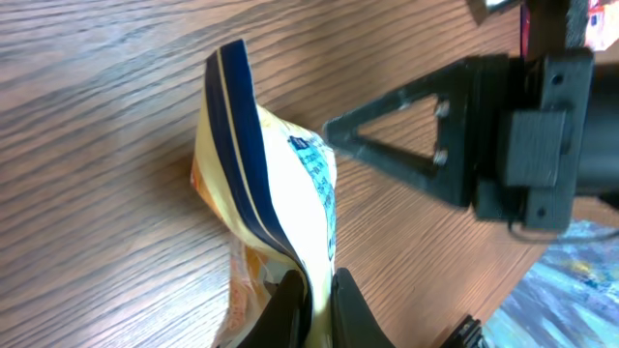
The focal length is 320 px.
Quick check: how far is the surface at (65, 268) from the surface at (269, 68)?
Answer: ~18.7 centimetres
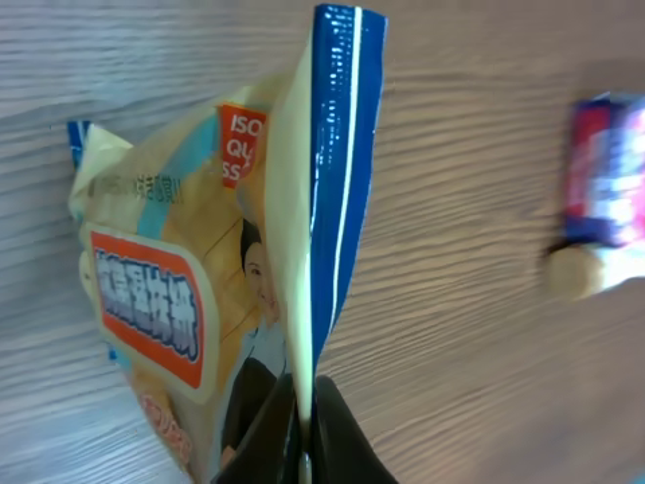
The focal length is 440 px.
Quick check: how far is the surface at (100, 386) from the surface at (105, 447)?
Answer: ~4.2 centimetres
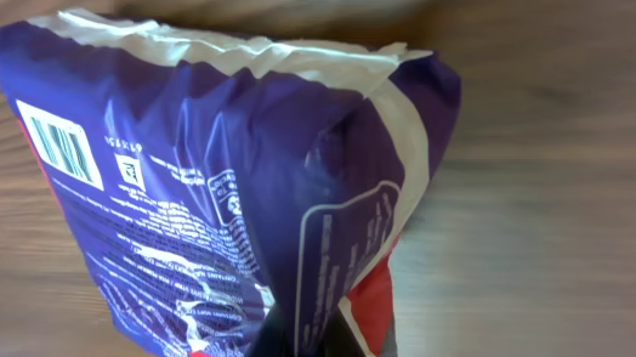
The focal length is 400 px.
Quick check: how far is the surface at (575, 317) from the surface at (634, 135)?
Answer: ~8.5 centimetres
